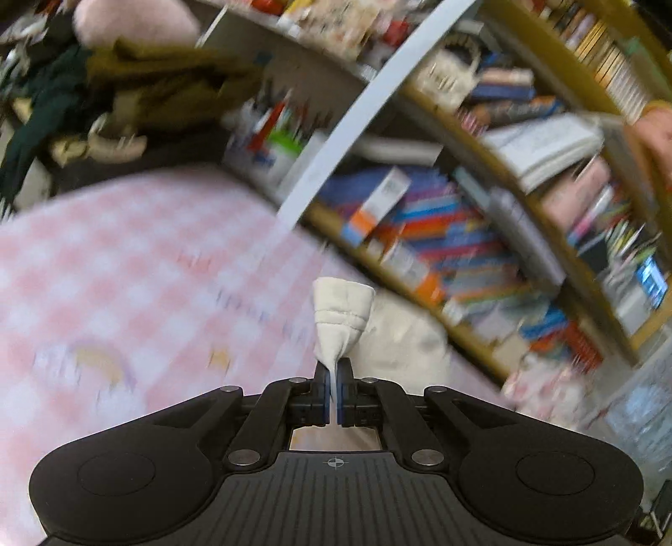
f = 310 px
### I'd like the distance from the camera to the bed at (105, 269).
25.4 cm.

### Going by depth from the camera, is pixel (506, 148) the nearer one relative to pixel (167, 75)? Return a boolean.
False

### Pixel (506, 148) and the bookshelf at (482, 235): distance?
18.7 cm.

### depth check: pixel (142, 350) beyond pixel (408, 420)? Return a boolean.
True

